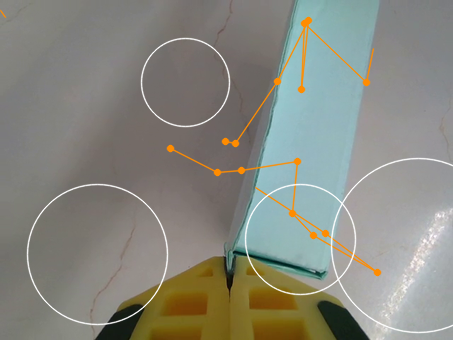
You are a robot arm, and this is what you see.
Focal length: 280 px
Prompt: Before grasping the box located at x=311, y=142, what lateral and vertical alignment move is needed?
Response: right: 3.2 cm, up: 3.4 cm

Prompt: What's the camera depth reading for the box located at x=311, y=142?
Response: approximately 11.0 cm

